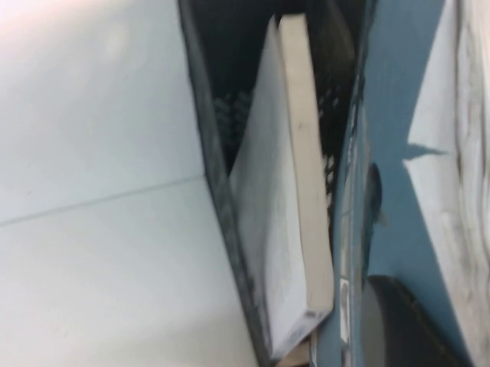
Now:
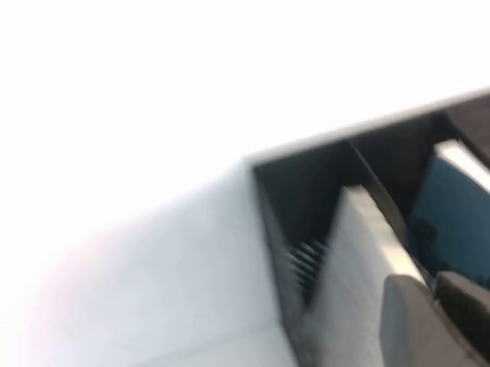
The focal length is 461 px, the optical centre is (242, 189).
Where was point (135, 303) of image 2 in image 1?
[59, 146]
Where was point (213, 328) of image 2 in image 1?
[151, 183]
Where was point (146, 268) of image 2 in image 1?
[69, 106]
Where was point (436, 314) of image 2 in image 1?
on the gripper
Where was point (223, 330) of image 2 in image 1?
[162, 186]
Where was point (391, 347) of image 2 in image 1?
on the gripper
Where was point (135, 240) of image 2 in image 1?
[53, 67]
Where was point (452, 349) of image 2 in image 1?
on the gripper
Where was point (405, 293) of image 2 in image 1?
on the gripper
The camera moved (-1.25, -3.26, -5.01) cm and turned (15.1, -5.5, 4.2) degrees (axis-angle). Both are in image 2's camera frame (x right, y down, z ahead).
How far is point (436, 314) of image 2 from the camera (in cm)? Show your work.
In image 1: it moves with the camera, so can't triangulate
Estimated depth ≈ 8.7 cm
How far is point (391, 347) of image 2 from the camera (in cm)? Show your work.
In image 1: it moves with the camera, so can't triangulate
Estimated depth ≈ 9.9 cm
